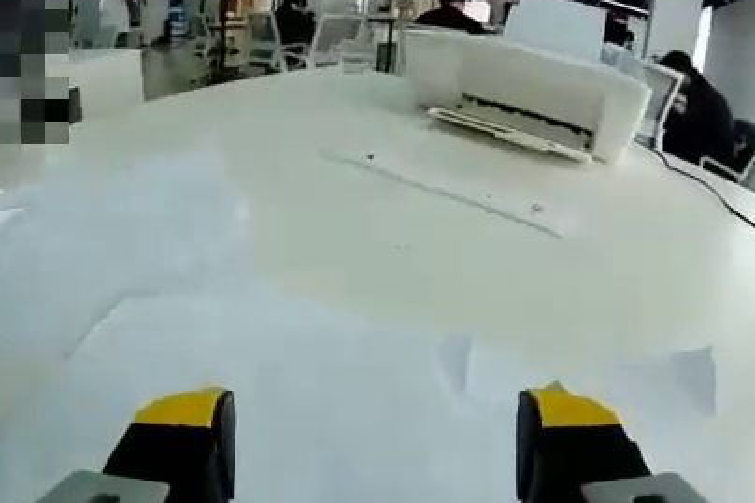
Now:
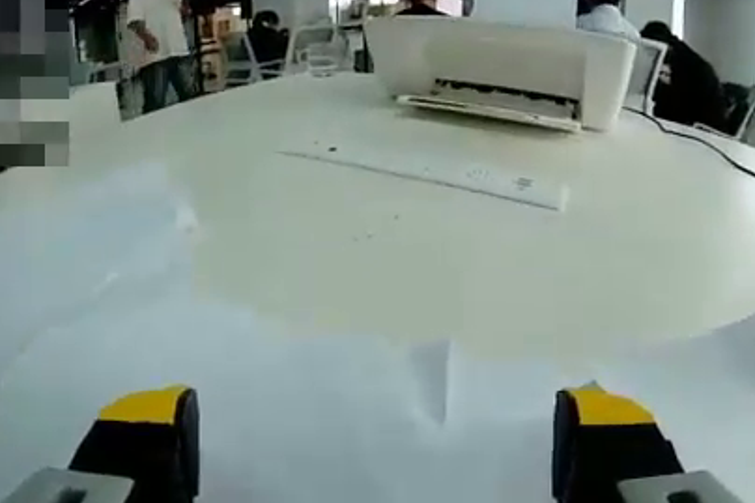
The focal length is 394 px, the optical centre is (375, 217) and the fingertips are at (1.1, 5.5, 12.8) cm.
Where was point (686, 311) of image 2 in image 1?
[663, 338]
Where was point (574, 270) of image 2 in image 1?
[574, 287]
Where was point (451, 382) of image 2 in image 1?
[470, 377]
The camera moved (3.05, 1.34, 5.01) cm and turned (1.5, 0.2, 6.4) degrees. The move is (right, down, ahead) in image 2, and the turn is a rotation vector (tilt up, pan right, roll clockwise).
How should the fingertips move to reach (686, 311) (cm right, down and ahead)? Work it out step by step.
Match in image 1: (663, 338)
Lens distortion: too large to triangulate
Depth ~ 16.6 cm
Right of the camera ~ 17.6 cm
Down from the camera ~ 5.3 cm
From the fingertips = (right, down, depth) - fingertips = (17.6, 5.3, 16.6) - (1.1, 5.5, 12.8) = (16.5, -0.2, 3.8) cm
If I closed now, would that point be between the fingertips? no
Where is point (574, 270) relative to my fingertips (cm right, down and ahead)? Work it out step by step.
Match in image 1: (574, 287)
Lens distortion: too large to triangulate
Depth ~ 21.0 cm
Right of the camera ~ 11.8 cm
Down from the camera ~ 3.1 cm
From the fingertips = (right, down, depth) - fingertips = (11.8, 3.1, 21.0) - (1.1, 5.5, 12.8) = (10.7, -2.4, 8.2) cm
If I closed now, would that point be between the fingertips? no
